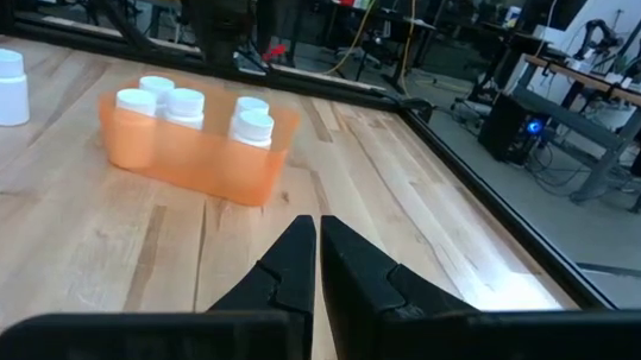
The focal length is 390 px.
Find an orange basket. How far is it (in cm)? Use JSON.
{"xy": [190, 158], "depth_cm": 36.2}
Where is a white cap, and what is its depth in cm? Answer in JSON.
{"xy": [0, 61], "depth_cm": 36.8}
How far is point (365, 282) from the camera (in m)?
0.069
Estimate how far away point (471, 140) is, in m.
3.443
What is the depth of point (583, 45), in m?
3.157
